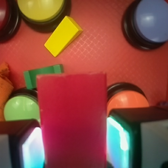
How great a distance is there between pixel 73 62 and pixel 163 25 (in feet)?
0.477

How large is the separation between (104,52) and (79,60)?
44 millimetres

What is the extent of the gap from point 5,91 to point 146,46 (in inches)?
9.39

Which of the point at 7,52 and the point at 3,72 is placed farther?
the point at 7,52

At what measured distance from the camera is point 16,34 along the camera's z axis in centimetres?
19.1

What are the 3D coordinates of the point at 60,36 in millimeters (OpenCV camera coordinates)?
(-37, -75, 179)

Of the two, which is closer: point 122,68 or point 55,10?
point 55,10

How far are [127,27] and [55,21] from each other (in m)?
0.113

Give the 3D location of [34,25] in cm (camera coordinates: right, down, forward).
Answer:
(-7.8, -9.3, 17.5)

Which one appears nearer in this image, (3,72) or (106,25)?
(3,72)

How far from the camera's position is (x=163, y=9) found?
0.160 m

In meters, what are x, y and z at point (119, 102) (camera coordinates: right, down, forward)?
(0.055, 0.029, 0.184)

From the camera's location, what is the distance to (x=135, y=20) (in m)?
0.168

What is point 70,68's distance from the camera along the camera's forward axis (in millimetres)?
203

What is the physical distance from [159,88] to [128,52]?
0.089m

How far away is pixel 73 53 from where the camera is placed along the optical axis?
0.199m

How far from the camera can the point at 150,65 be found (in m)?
0.208

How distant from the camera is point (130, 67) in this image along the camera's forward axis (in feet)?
0.677

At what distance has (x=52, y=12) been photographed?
15.7cm

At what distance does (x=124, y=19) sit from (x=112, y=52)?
5.5 cm

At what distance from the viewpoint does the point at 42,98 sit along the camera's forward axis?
0.063m
